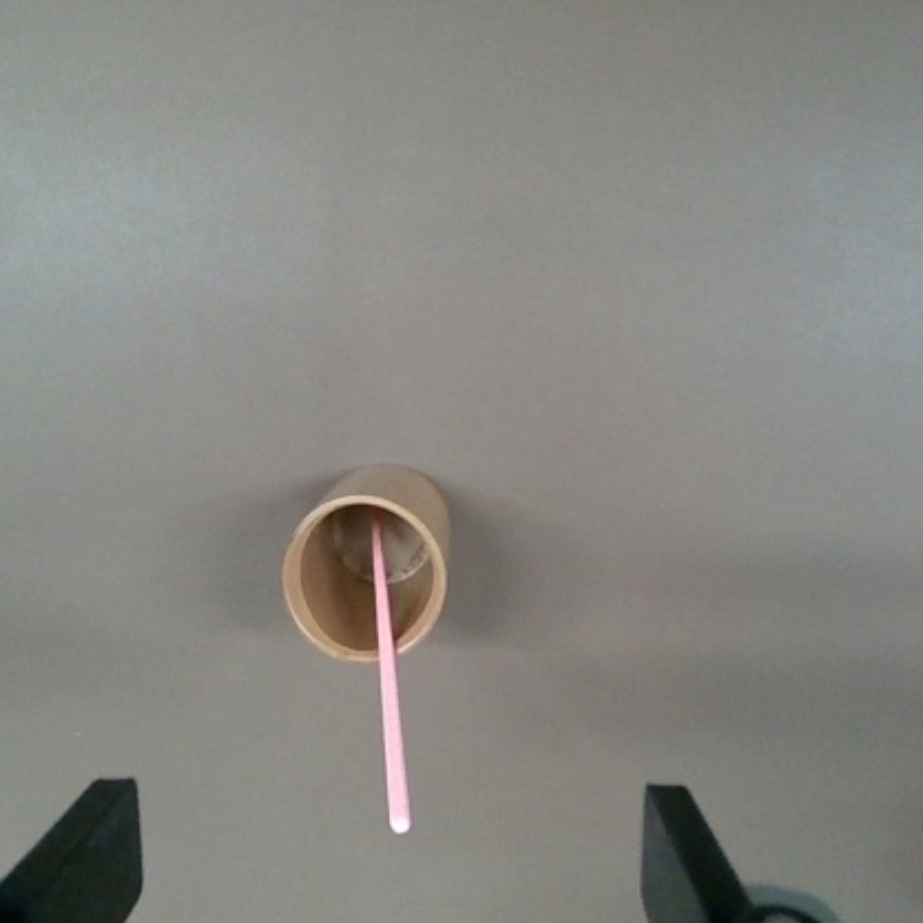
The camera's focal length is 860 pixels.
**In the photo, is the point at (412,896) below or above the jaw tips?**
Below

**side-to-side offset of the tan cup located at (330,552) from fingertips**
Left by 6.0 centimeters

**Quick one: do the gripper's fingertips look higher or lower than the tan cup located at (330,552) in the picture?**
Lower

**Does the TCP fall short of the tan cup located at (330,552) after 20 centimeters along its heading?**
Yes

